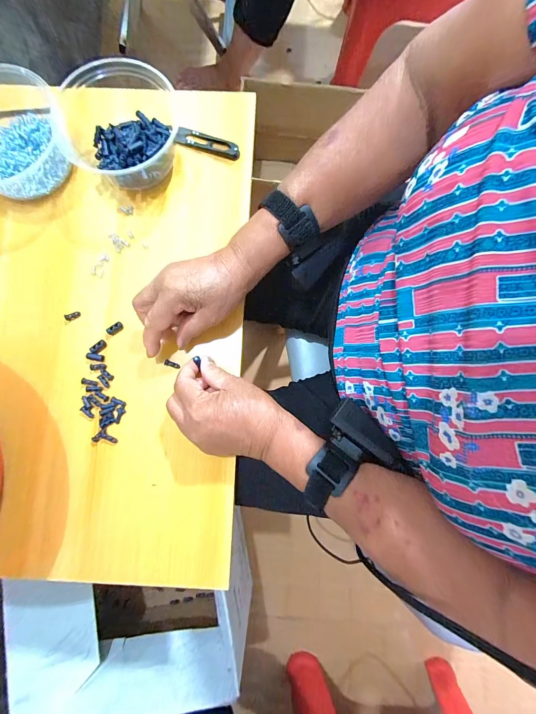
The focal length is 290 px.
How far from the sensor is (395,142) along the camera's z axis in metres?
0.249

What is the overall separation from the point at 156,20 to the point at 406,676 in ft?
6.685

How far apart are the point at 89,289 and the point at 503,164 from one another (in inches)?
15.32

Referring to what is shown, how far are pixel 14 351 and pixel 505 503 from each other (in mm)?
470

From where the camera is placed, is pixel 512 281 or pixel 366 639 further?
pixel 366 639

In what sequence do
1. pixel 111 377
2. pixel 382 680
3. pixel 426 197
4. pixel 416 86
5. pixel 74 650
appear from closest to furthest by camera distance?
pixel 426 197
pixel 416 86
pixel 111 377
pixel 74 650
pixel 382 680

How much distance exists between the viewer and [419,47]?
216 millimetres

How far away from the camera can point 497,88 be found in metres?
0.187

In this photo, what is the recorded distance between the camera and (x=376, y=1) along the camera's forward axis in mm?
669

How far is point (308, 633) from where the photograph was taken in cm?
75.6

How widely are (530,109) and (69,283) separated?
42.2 centimetres

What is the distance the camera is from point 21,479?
1.127 feet

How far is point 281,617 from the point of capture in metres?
0.763

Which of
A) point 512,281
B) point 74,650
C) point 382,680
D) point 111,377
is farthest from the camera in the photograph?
point 382,680

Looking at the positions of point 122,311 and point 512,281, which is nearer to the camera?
point 512,281

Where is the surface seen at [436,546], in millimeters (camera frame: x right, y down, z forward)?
(122, 137, 213)

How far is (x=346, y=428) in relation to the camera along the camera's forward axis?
0.918ft

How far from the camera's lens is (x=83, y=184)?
36.7 cm

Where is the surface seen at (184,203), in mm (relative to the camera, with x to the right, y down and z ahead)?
(-103, -190, 364)

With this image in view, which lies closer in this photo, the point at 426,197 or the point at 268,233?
the point at 426,197

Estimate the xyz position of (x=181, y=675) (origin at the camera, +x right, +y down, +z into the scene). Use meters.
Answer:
(-0.161, 0.597, 0.552)

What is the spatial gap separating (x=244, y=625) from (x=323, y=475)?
0.535 meters

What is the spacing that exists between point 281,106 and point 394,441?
32.07 inches
